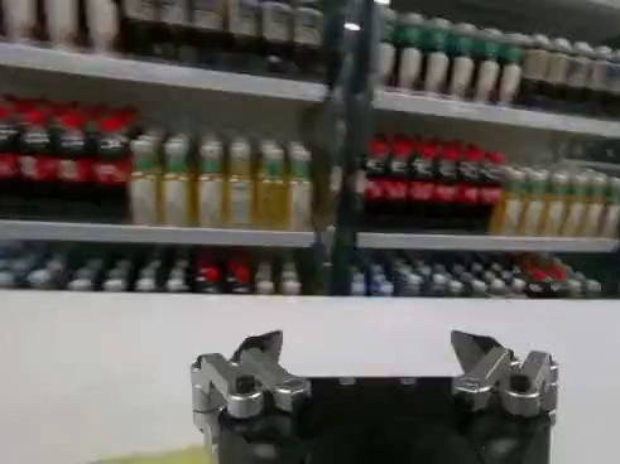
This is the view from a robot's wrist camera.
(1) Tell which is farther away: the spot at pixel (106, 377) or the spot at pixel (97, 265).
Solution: spot at pixel (97, 265)
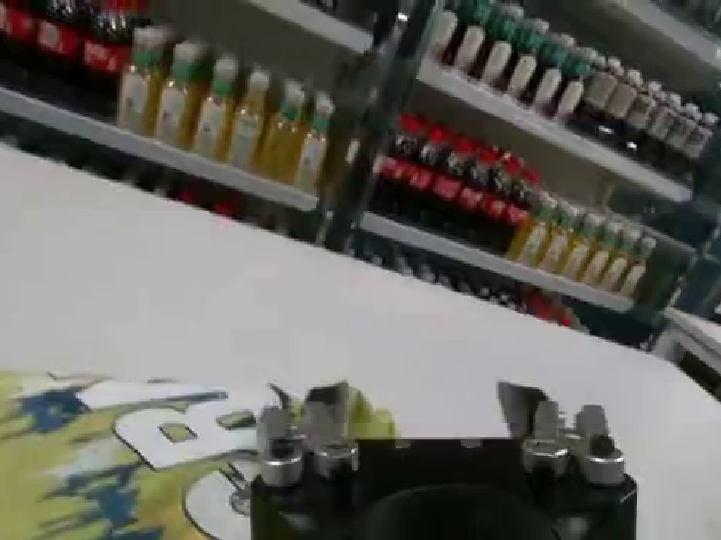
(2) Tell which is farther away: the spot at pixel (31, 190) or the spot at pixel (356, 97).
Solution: spot at pixel (356, 97)
